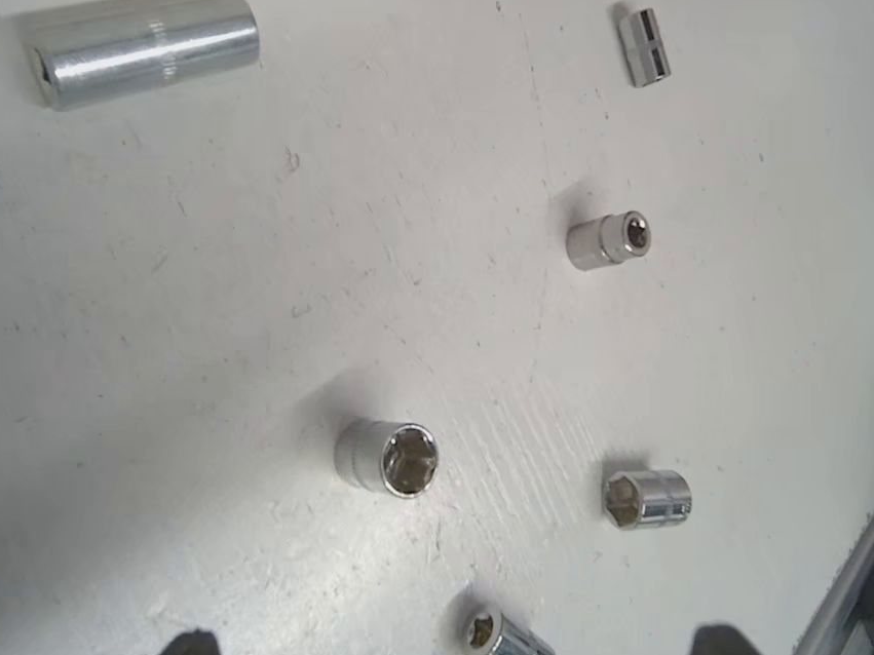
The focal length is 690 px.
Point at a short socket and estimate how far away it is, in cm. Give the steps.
Pixel: (614, 238)
Opposite edges: (567, 251), (649, 231)
Span in the image = sqrt((649 - 567)^2 + (251 - 231)^2) = 84 px
Real span: about 2.7 cm
Distance from the camera = focal length * real span / span in the image = 690 * 2.7 / 84 = 22.2 cm
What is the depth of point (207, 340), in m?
0.165
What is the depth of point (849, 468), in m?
0.315
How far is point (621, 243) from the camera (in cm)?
22.3
